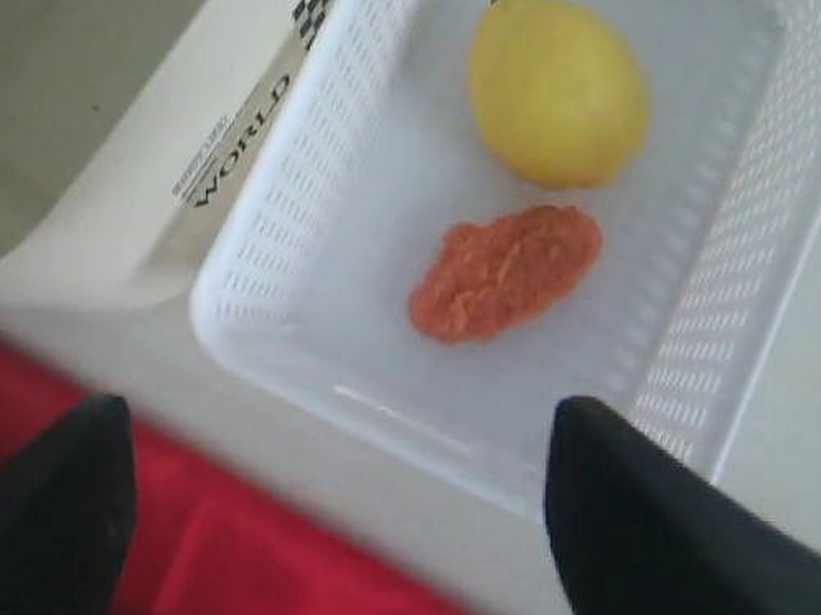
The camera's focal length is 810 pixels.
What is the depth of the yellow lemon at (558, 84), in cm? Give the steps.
Physical size ≈ 6.3 cm
Opposite edges: (558, 0), (558, 187)
Size in pixels = 187 − 0 = 187 px
Depth = focal length × physical size / size in pixels = 810 × 6.3 / 187 = 27.3 cm
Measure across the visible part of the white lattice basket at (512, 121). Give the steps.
Physical size ≈ 14.3 cm
Opposite edges: (321, 41), (805, 245)
Size in pixels = √((805 − 321)² + (245 − 41)²) = 525 px
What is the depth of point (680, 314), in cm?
28.8
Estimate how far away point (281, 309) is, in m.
0.30
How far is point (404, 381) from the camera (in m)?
0.30
